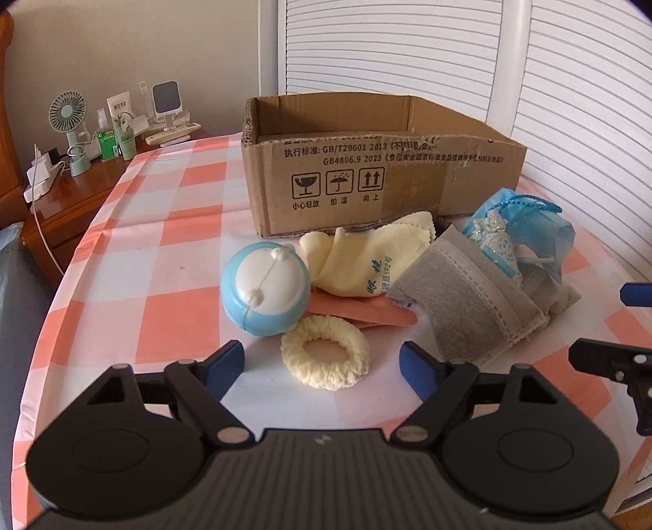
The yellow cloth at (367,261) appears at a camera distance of 7.7 in.
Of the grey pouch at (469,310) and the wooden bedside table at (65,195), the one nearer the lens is the grey pouch.
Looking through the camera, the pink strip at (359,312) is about 6.9 in away.
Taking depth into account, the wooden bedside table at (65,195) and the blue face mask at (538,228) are 29.2 in apart.
